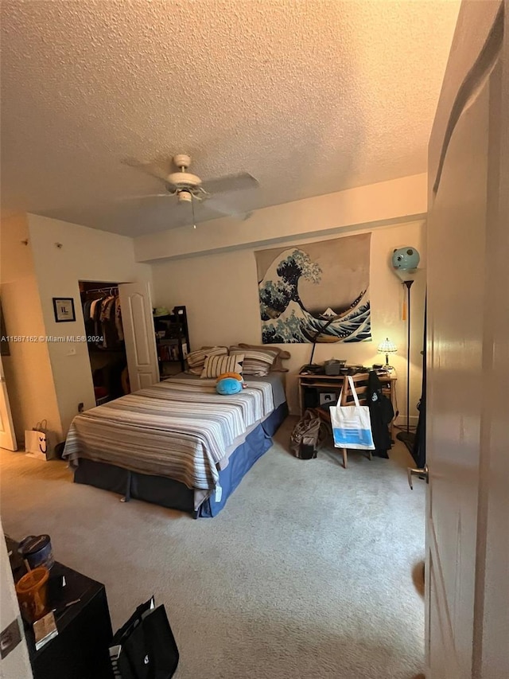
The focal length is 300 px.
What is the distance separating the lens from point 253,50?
1.41 m

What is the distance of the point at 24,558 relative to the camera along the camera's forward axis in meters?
1.17

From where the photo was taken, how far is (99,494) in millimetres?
2604

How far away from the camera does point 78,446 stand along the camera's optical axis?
2.72m

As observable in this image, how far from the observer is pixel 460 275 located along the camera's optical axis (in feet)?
1.67

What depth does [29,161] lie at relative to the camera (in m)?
2.20

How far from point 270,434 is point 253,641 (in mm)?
2060

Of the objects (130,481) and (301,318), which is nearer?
(130,481)

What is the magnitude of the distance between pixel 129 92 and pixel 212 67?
48cm

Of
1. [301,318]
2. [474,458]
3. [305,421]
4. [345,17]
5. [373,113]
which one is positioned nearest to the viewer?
[474,458]

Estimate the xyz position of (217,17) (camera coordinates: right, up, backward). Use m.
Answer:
(-0.15, 1.34, -1.24)

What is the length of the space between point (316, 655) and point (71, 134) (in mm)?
3138

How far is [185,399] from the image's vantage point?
301 cm

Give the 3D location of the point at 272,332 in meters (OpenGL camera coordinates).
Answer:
(0.24, 0.10, -4.02)

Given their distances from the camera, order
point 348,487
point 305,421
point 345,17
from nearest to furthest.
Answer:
point 345,17 → point 348,487 → point 305,421

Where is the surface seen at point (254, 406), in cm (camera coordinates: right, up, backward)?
(0, -67, -297)

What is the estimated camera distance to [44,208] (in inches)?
121

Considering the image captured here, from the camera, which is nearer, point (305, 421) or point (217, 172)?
point (217, 172)

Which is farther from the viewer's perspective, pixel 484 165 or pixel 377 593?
pixel 377 593

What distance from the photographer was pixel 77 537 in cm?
211

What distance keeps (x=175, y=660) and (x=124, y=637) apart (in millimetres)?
336

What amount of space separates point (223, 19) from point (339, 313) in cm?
287

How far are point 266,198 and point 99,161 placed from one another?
5.56 feet
